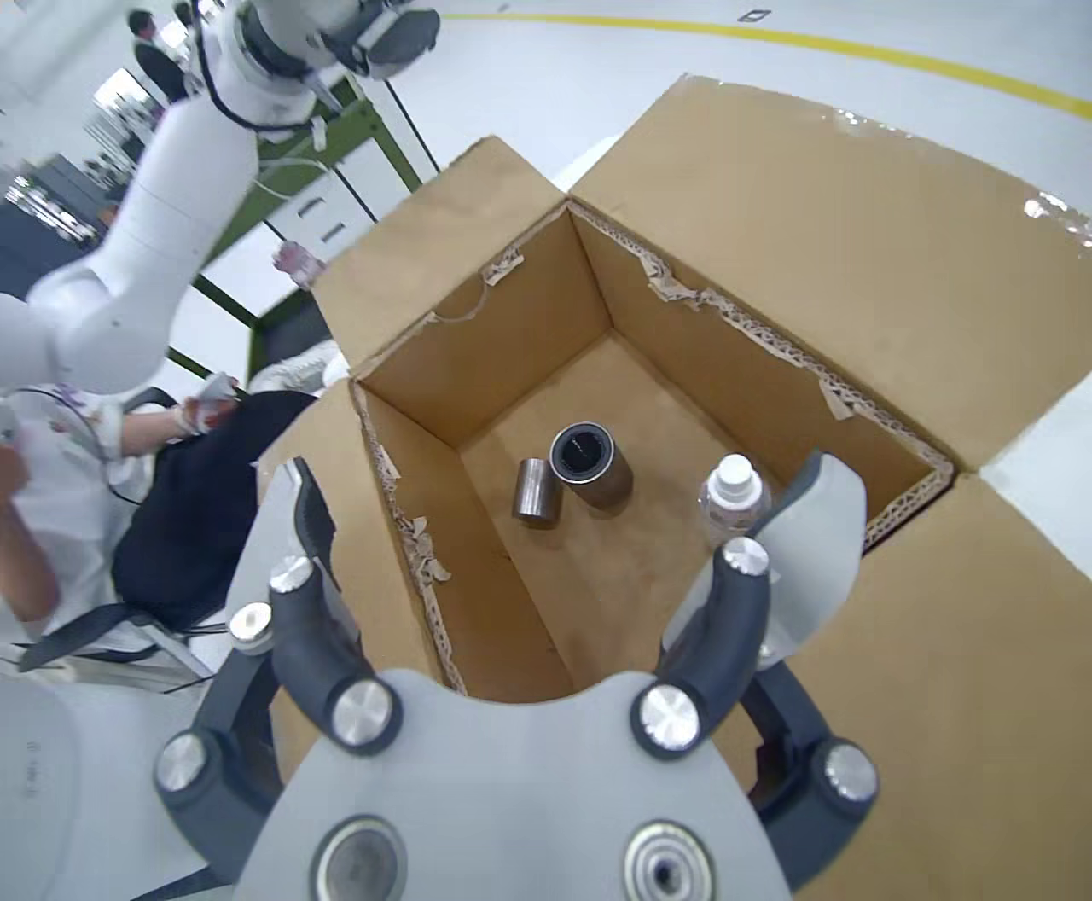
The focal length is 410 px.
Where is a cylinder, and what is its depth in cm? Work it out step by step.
Location: (577, 461)
Opposite edges: (565, 482), (619, 449)
Span in the image = √((619 − 565)² + (482 − 449)²) = 63 px
Physical span ≈ 4.7 cm
Distance from the camera = focal length × physical span / span in the image = 410 × 4.7 / 63 = 30.6 cm
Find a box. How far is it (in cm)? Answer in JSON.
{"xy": [771, 276], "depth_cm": 19.9}
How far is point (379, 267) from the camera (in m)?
0.352
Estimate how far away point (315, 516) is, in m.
0.102
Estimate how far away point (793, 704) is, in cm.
7.3
